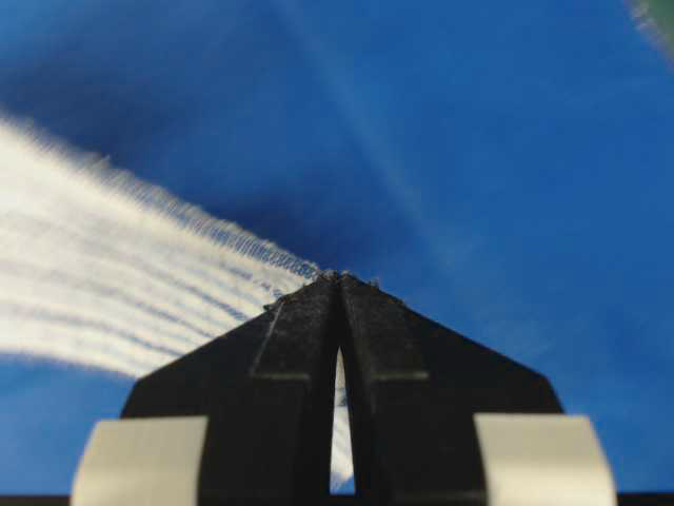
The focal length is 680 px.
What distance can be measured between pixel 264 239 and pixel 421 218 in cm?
7.9

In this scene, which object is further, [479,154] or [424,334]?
[479,154]

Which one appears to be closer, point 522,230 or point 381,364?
point 381,364

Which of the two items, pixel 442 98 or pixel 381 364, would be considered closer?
pixel 381 364

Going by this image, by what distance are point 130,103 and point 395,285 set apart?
168 mm

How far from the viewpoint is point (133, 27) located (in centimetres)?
37.0

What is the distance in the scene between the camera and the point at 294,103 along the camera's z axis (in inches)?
14.10

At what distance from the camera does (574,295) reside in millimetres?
332

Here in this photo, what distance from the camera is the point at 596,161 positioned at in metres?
0.35

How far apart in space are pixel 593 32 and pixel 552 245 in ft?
0.41

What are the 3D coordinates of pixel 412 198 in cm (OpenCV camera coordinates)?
(4.0, -3.2, 34.5)

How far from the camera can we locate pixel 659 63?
36.4 cm

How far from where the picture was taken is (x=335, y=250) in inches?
13.28

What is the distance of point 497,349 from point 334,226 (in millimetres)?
99

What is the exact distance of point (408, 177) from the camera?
348mm

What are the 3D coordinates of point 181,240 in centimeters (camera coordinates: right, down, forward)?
(-7.5, -1.1, 33.9)

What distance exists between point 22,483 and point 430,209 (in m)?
0.23

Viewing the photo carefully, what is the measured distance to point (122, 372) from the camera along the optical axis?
0.32 metres

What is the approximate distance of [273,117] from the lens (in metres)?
0.36

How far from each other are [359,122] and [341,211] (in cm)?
4.9

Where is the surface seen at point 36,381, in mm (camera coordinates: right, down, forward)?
(-139, 55, 320)
